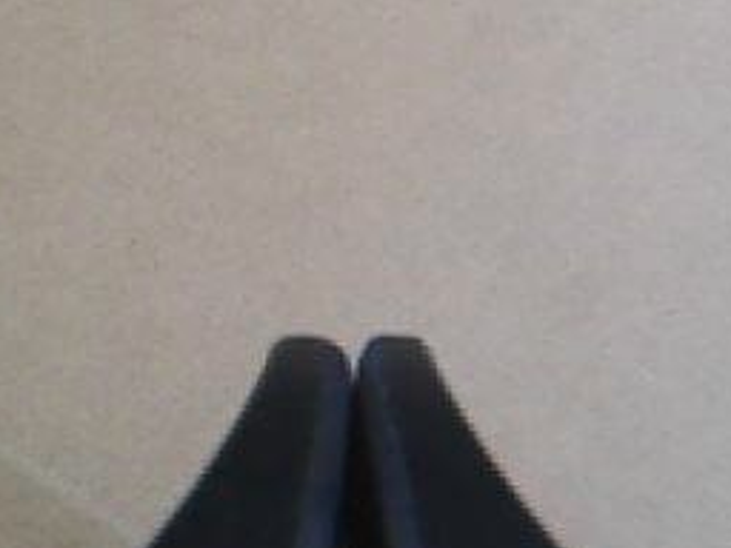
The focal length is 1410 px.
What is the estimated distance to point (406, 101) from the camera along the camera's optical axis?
291mm

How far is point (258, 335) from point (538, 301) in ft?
0.18

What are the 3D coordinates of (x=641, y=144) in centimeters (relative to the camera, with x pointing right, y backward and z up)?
(5.6, -28.9, 2.7)

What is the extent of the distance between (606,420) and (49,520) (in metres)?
0.10

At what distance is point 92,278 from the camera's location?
0.27 metres

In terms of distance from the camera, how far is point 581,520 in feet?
0.85

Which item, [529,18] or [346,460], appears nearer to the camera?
[346,460]

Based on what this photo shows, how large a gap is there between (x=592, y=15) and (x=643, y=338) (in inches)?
2.90

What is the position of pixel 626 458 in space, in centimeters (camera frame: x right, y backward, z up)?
(4.7, -26.3, -3.2)

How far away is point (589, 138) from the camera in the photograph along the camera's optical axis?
289mm

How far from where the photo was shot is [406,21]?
0.982 feet

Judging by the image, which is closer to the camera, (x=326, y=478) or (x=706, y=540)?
(x=326, y=478)

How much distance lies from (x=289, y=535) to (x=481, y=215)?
0.20 metres

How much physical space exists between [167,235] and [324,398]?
17.4cm

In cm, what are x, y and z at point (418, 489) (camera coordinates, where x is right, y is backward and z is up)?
(0.3, -9.5, -1.4)

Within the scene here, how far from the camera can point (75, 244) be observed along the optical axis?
27.5cm

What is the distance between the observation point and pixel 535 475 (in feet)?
0.86

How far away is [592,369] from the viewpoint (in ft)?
0.88

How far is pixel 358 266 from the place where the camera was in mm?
276

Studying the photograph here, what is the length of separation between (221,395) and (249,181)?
4.4cm

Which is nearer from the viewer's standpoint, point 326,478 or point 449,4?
point 326,478
